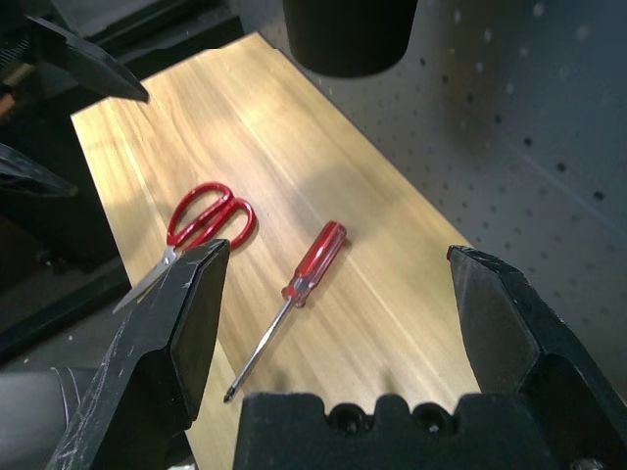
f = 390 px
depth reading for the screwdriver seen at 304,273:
34.3 cm
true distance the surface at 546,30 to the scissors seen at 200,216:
32.3 cm
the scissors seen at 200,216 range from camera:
40.1 cm
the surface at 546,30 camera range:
19.1 cm
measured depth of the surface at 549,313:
8.6 cm
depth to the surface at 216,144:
46.9 cm
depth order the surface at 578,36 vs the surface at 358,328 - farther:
The surface at 358,328
